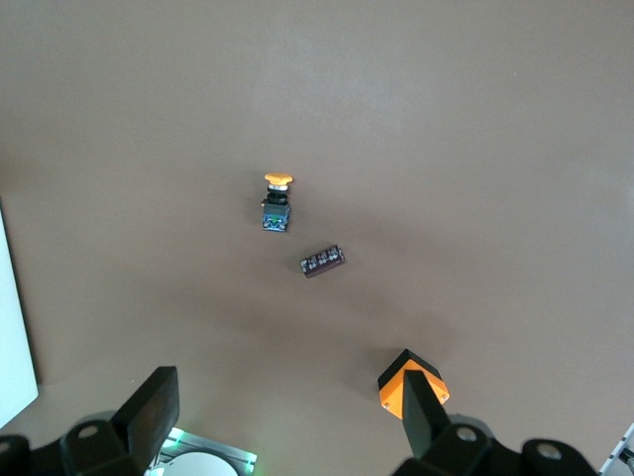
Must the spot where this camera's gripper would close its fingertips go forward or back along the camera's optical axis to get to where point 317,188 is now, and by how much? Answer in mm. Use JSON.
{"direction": "forward", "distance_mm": 396}

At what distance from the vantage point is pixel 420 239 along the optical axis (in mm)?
573

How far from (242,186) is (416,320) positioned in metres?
0.34

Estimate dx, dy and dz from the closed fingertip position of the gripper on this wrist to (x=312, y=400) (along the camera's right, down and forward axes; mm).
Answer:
(-1, 214, 489)

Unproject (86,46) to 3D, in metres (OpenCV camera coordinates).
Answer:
(-0.321, -0.267, 0.524)

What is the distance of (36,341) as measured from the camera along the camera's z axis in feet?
2.12

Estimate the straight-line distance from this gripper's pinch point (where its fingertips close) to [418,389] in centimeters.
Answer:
5.7

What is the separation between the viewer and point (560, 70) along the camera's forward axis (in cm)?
50.5

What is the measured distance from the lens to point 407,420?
0.448 feet

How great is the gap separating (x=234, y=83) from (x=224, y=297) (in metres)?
0.32

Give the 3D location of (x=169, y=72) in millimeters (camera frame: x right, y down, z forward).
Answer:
(-207, -231, 528)

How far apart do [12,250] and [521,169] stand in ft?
2.58

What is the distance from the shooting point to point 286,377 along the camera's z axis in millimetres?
643

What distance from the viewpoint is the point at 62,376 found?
2.171ft

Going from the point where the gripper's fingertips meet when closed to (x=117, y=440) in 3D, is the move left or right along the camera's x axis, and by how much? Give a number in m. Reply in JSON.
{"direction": "left", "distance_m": 0.048}

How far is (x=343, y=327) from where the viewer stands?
61.5 cm

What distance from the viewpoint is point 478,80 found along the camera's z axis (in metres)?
0.51

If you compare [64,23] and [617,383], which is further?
[617,383]

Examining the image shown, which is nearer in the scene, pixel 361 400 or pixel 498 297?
pixel 498 297

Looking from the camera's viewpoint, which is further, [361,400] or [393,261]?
[361,400]

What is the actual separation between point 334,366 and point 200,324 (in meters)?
0.23

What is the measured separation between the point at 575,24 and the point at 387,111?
0.26m

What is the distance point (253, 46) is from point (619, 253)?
608 mm

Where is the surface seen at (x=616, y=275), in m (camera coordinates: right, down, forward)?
(0.449, 0.054, 0.574)

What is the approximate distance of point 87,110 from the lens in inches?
21.47
